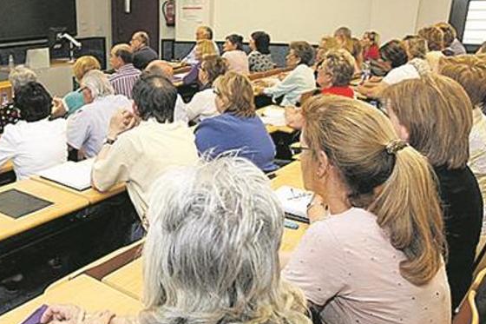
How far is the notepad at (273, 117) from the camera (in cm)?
445.7
